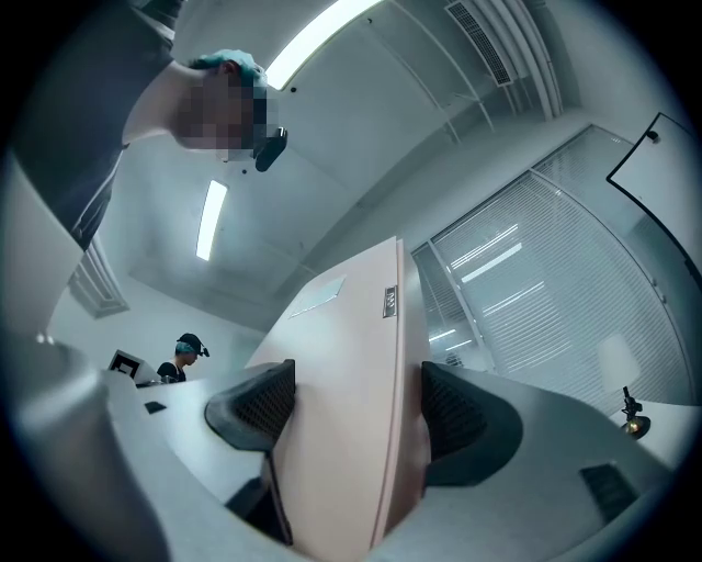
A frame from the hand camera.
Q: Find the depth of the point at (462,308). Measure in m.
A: about 0.948 meters
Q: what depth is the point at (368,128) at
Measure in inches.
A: about 57.1 inches
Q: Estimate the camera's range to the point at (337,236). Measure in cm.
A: about 263.8 centimeters
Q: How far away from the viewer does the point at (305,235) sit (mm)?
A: about 2487 millimeters
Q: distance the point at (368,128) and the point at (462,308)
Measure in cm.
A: about 198.6 centimeters
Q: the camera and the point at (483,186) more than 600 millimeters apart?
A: yes
